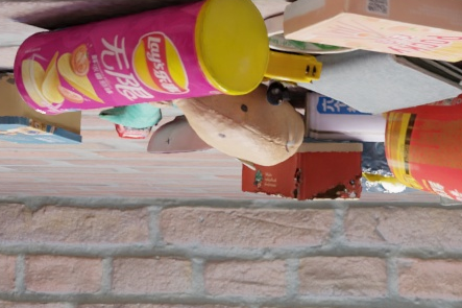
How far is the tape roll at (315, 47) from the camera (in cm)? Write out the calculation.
Edge pixels: (270, 16), (343, 53)
True size ≈ 6.4 cm
Size in pixels = √((343 − 270)² + (53 − 16)²) = 82 px
Focal length ≈ 960 px
Depth = focal length × true size / size in pixels = 960 × 6.4 / 82 = 74.9 cm
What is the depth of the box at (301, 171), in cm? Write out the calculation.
Edge pixels: (241, 171), (362, 171)
True size ≈ 13.6 cm
Size in pixels = 362 − 241 = 121 px
Depth = focal length × true size / size in pixels = 960 × 13.6 / 121 = 107.9 cm
